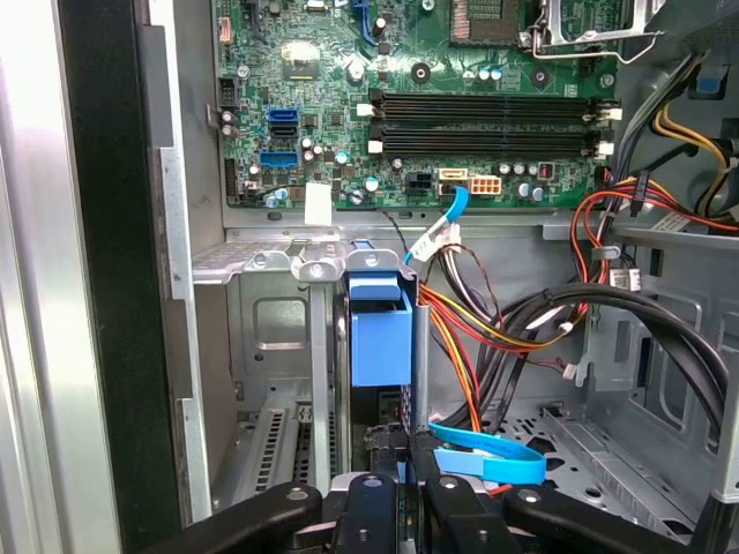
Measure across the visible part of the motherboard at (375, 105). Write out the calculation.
Real size ≈ 23.9 cm
Edge pixels: (218, 105), (616, 105)
Size in the image = 616 − 218 = 398 px
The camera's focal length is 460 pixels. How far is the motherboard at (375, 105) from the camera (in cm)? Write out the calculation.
Depth = focal length × real size ÷ size in the image = 460 × 23.9 ÷ 398 = 27.6 cm
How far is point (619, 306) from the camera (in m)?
0.24
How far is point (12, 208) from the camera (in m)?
0.12
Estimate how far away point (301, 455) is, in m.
0.25
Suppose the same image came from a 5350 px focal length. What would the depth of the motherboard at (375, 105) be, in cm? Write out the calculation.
Depth = focal length × real size ÷ size in the image = 5350 × 23.9 ÷ 398 = 321.3 cm
